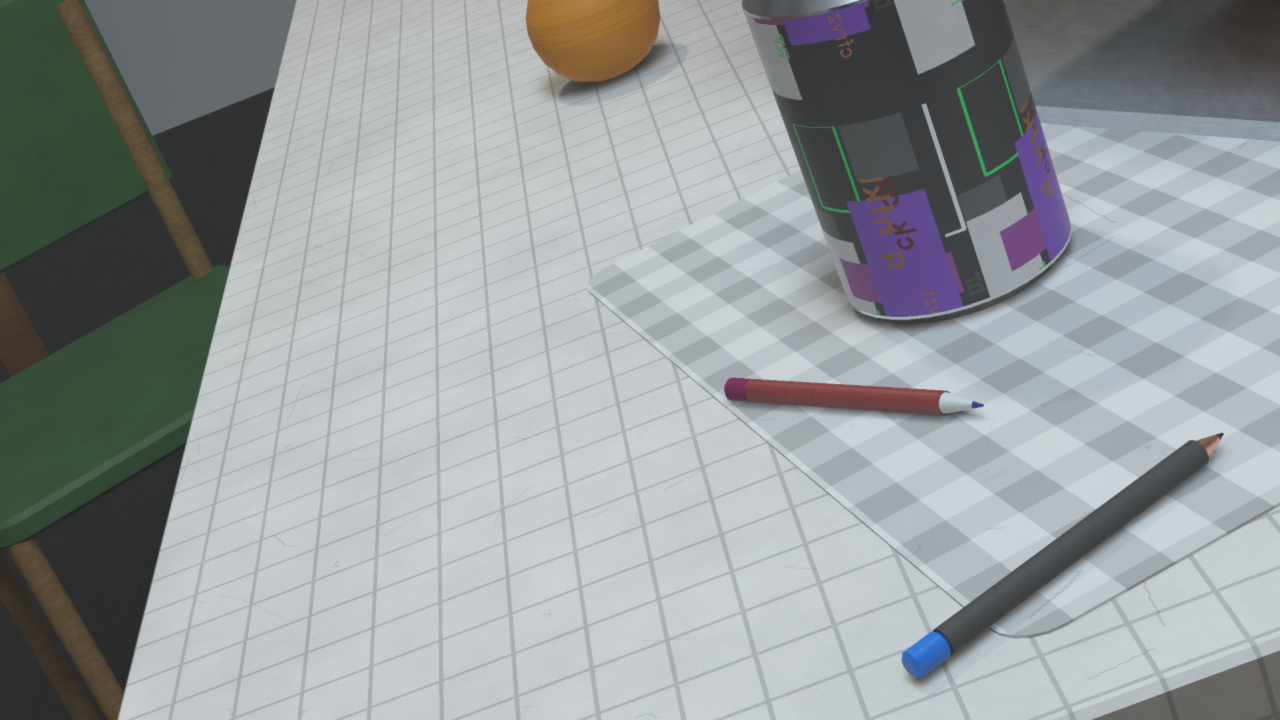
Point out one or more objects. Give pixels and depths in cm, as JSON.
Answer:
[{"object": "pen", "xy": [847, 396], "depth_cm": 58.5}]

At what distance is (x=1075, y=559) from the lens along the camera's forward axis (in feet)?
1.57

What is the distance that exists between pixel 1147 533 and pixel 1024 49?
0.34 metres

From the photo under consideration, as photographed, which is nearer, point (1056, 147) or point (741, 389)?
point (741, 389)

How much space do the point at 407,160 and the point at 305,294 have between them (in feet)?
0.45

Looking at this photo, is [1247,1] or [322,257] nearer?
[1247,1]

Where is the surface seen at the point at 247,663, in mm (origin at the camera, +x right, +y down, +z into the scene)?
(-114, 88, 589)

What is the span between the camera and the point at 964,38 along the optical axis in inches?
22.86

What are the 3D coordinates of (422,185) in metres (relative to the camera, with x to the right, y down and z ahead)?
(-0.100, -0.080, 0.929)

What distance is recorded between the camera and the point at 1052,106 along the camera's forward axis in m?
0.72

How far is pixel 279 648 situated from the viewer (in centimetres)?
59.0

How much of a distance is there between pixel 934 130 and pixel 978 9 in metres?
0.04

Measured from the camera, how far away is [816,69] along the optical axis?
58.5 cm

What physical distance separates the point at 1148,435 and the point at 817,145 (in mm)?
141

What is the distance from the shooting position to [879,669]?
0.47 meters

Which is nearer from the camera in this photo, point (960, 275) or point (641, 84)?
point (960, 275)

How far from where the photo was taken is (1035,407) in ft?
1.81

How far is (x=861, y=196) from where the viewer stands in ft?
1.97
